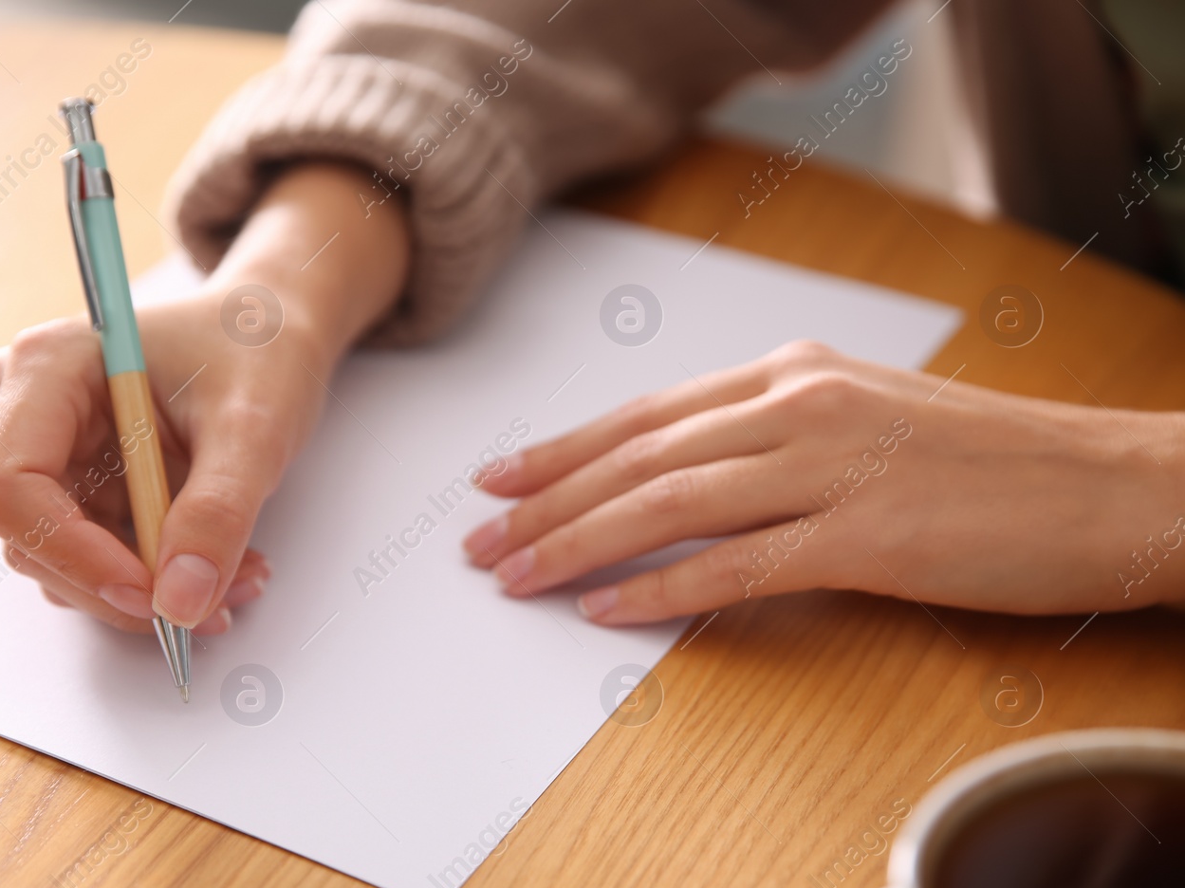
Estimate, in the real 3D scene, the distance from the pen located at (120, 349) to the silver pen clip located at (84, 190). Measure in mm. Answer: 36 mm
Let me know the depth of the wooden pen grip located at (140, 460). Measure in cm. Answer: 35.8 cm
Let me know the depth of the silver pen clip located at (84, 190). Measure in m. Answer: 0.373 m
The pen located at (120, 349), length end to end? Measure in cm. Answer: 13.3 cm
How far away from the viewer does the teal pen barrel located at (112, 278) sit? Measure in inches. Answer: 14.7 in
